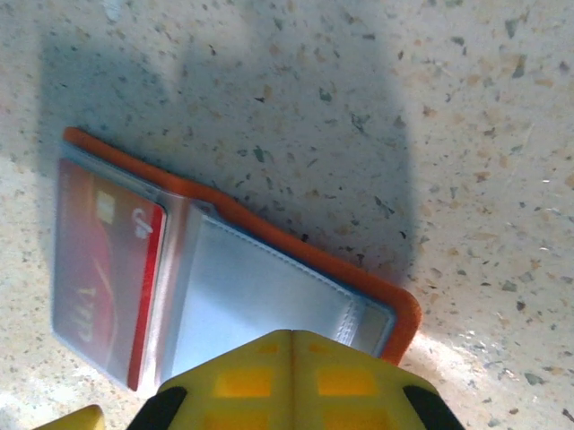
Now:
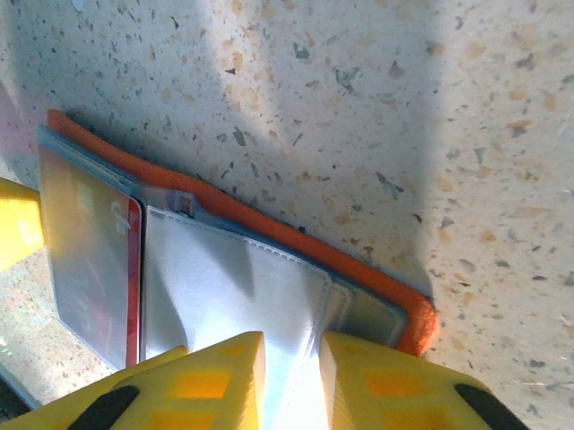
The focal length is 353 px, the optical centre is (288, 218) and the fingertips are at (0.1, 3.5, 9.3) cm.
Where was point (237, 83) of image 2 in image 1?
[264, 110]
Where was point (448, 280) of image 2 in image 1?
[420, 284]
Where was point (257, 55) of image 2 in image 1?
[286, 90]
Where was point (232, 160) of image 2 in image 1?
[249, 173]
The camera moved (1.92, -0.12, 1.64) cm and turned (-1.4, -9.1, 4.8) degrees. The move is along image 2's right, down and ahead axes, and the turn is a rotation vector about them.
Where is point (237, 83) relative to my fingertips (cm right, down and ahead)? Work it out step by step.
Match in image 1: (264, 110)
Lens distortion: small
Without the rotation = (264, 110) rotated by (1.4, 9.1, -4.8) degrees = (311, 101)
Parallax in x = 311 − 237 = 74 px
Pixels from centre = 311 − 288 = 23 px
Depth = (focal length × move right − pixels from centre × move ahead) ÷ parallax = (353 × 1.92 − 23 × 1.64) ÷ 74 = (677.76 − 37.72) ÷ 74 = 640.04 ÷ 74 = 8.6 cm
Right of the camera = (x − centre x) × depth ÷ focal length = (237 − 288) × 8.6 ÷ 353 = -1.2 cm
Down from the camera = (y − centre y) × depth ÷ focal length = (83 − 218) × 8.6 ÷ 353 = -3.3 cm
Offset = (right, down, depth) − fingertips = (-1.2, -3.3, 8.6) − (0.1, 3.5, 9.3) = (-1.3, -6.8, -0.7) cm
If I closed now, would that point be between the fingertips? no
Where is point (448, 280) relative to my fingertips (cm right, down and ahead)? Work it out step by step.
Match in image 1: (420, 284)
Lens distortion: small
Without the rotation = (420, 284) rotated by (1.4, 9.1, -4.8) degrees = (493, 265)
Parallax in x = 493 − 448 = 45 px
Pixels from centre = 493 − 288 = 205 px
Depth = (focal length × move right − pixels from centre × move ahead) ÷ parallax = (353 × 1.92 − 205 × 1.64) ÷ 45 = (677.76 − 336.2) ÷ 45 = 341.56 ÷ 45 = 7.6 cm
Right of the camera = (x − centre x) × depth ÷ focal length = (448 − 288) × 7.6 ÷ 353 = 3.4 cm
Down from the camera = (y − centre y) × depth ÷ focal length = (280 − 218) × 7.6 ÷ 353 = 1.3 cm
Offset = (right, down, depth) − fingertips = (3.4, 1.3, 7.6) − (0.1, 3.5, 9.3) = (3.3, -2.2, -1.7) cm
If I closed now, would that point be between the fingertips? no
